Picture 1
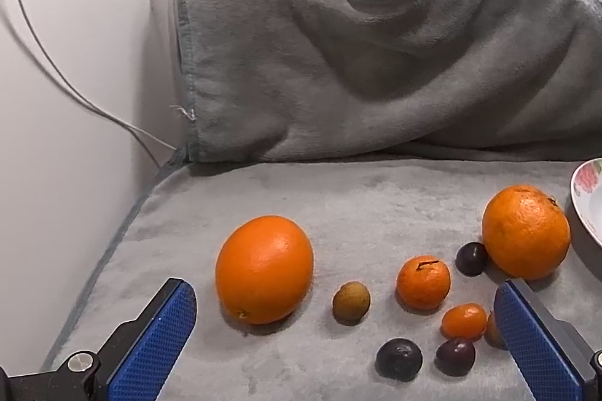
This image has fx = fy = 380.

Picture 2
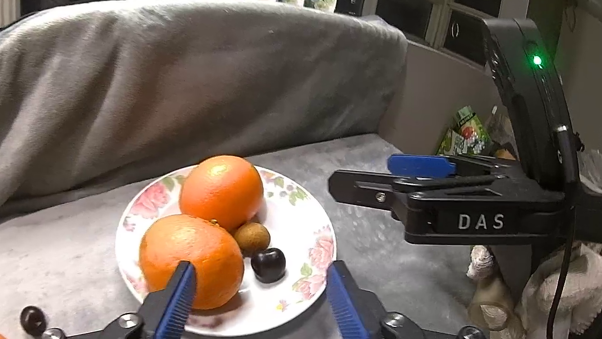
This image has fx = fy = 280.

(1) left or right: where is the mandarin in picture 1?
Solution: right
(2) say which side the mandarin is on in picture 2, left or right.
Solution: left
